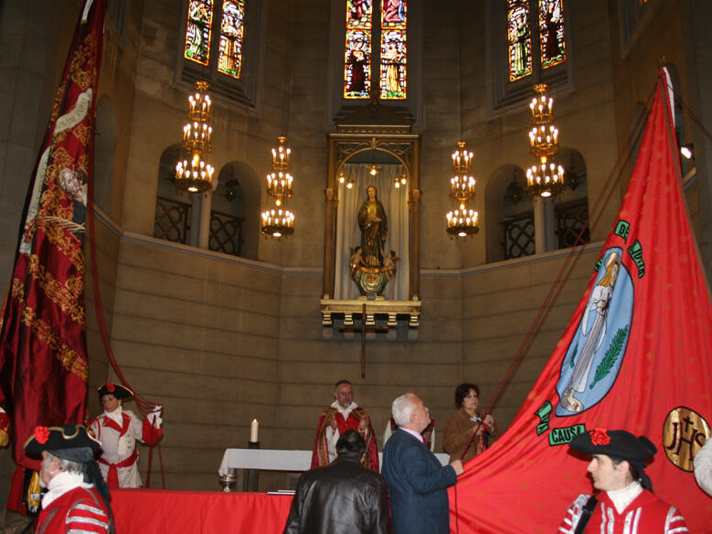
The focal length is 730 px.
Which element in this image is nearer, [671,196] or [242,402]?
[671,196]

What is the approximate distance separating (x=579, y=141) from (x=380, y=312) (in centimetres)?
452

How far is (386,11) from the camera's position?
1463 centimetres

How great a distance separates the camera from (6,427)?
635cm

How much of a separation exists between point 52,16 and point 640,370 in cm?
806

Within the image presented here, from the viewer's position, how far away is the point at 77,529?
2632 millimetres

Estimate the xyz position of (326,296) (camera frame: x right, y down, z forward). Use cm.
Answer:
(-49, 50, 1239)

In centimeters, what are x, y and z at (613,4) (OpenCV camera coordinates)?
(435, -443, 1236)

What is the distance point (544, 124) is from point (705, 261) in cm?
291

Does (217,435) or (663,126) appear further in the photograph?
(217,435)

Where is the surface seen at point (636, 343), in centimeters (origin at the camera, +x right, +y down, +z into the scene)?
(171, 47, 443)

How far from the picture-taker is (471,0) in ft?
47.4

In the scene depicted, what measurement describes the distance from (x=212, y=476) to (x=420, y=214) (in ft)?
18.9

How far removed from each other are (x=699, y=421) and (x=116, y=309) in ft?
30.7

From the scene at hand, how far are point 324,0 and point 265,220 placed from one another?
571cm

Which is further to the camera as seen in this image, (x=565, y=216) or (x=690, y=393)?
(x=565, y=216)

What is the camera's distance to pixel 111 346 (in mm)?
11435

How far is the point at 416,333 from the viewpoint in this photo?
12921 millimetres

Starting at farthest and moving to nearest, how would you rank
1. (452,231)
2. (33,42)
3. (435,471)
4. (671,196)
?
1. (452,231)
2. (33,42)
3. (671,196)
4. (435,471)

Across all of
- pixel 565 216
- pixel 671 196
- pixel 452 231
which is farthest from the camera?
pixel 565 216

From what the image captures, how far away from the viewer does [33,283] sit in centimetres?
625

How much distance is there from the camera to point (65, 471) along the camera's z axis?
2.77m

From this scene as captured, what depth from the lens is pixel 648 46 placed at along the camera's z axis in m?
10.9
